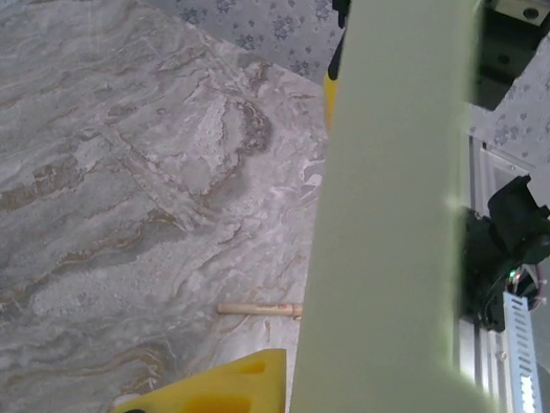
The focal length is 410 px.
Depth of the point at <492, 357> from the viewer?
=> That's 0.490 m.
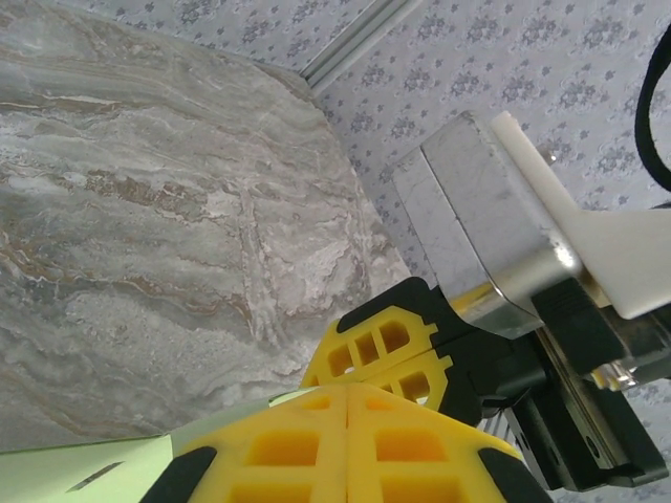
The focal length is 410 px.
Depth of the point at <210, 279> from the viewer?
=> That's 0.399 m.
